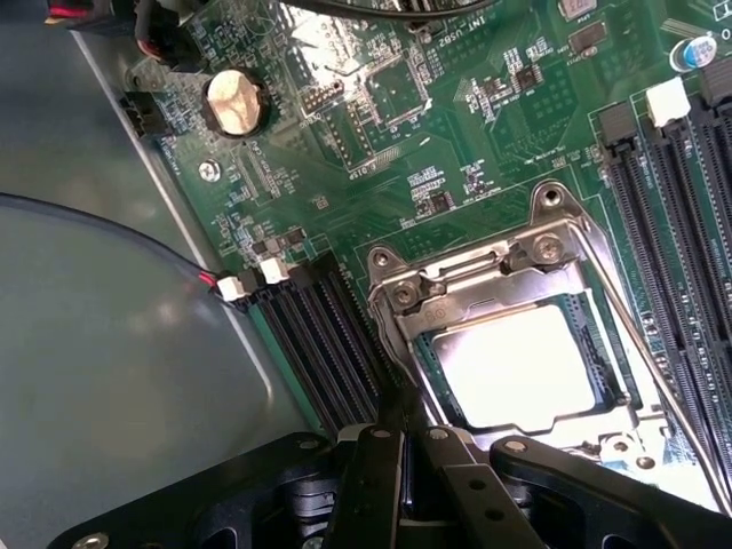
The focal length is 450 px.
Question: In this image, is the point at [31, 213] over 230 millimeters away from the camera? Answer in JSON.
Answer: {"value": false}

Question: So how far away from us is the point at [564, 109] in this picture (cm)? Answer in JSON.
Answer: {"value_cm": 12}

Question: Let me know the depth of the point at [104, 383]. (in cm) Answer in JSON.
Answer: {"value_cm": 13}

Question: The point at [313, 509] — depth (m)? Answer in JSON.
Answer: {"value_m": 0.10}

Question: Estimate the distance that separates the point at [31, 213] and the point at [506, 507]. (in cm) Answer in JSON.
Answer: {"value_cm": 14}

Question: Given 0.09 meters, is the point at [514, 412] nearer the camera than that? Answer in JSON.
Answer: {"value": false}

